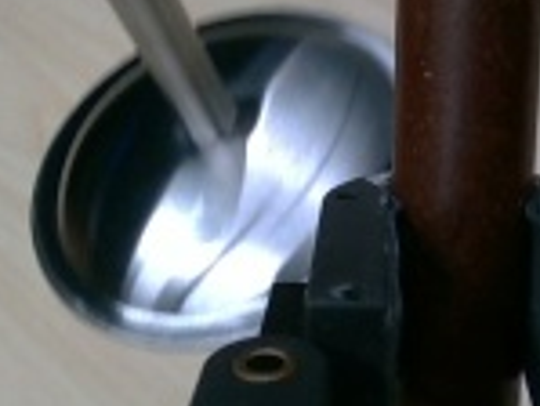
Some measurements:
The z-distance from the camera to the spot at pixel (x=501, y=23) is 7.6 cm.
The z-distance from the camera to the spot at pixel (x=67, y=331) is 27.1 cm.
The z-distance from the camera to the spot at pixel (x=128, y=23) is 23.4 cm.
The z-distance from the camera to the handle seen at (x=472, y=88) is 7.7 cm.
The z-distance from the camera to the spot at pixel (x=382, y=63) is 29.1 cm.
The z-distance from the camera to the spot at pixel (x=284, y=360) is 7.0 cm.
